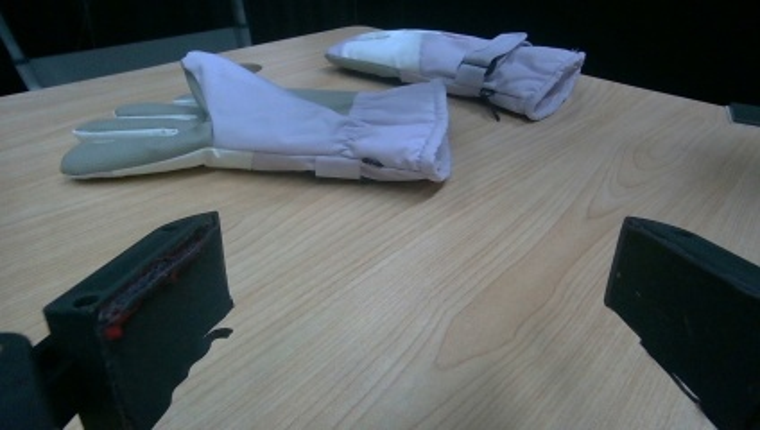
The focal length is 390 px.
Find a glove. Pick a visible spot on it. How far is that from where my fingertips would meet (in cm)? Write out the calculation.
Where the fingertips would meet: at (413, 241), depth ≈ 11.4 cm
Glove: at (515, 74), depth ≈ 31.0 cm
Forward = object depth - fingertip depth = 31.0 - 11.4 = 19.6 cm
Right of the fingertips ≈ 9.8 cm
Down from the fingertips ≈ -12.0 cm
Straight-line distance = √(forward² + right² + down²) = √(19.6² + 9.8² + (-12.0)²) = 25.0 cm
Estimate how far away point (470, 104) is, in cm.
34.5
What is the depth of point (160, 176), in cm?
25.1
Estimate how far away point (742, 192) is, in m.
0.23
